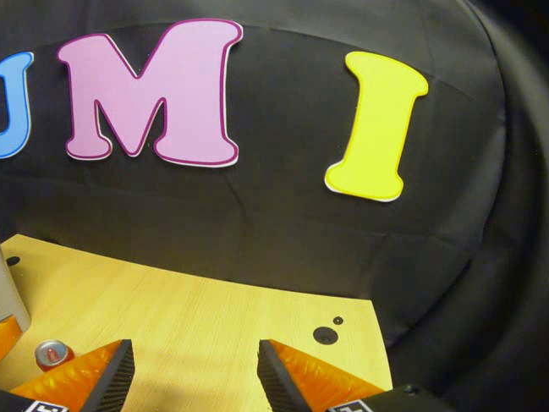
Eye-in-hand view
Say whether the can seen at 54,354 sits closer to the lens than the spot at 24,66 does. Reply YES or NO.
YES
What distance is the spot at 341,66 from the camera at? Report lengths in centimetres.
39.4
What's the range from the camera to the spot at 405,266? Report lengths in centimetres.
58.3
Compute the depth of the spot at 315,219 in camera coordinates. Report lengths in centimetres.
53.5
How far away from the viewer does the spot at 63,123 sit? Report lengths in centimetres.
41.3
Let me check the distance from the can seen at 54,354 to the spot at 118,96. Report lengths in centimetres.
50.2
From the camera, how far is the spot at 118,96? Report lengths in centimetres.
40.3
